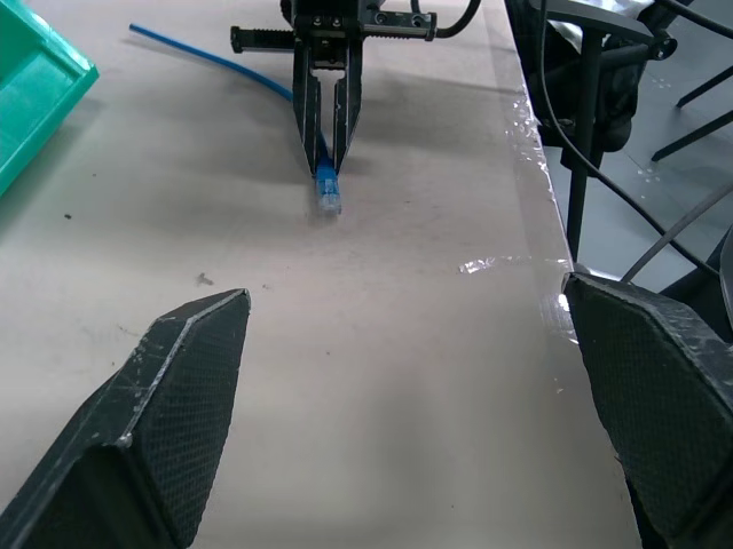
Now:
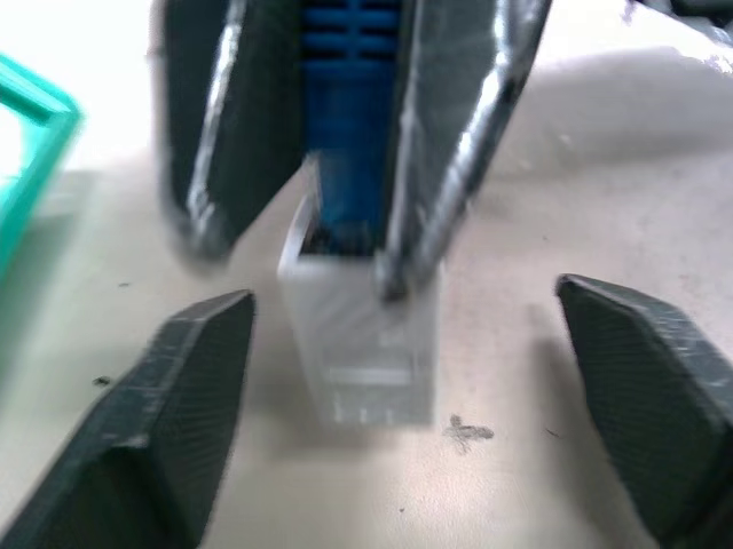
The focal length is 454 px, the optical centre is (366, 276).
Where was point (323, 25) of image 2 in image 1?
moved
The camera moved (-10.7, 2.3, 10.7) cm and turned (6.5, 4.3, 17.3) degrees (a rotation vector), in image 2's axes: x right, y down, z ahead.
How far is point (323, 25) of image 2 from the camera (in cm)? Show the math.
Match in image 1: it moved, so can't triangulate
Estimated depth ~ 6.0 cm
